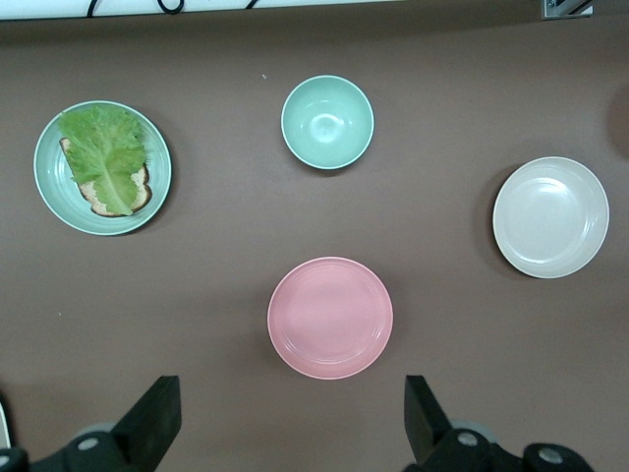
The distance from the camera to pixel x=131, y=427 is 11 centimeters.
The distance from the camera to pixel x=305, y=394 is 63 centimeters.
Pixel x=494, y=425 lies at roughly 65 centimeters from the camera.
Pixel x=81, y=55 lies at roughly 58 centimeters from the camera.
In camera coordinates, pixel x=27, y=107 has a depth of 58 centimeters.
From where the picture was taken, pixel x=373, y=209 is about 61 centimeters away.
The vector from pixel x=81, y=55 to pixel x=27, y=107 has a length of 11 centimeters.
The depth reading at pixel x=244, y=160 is 60 centimeters.
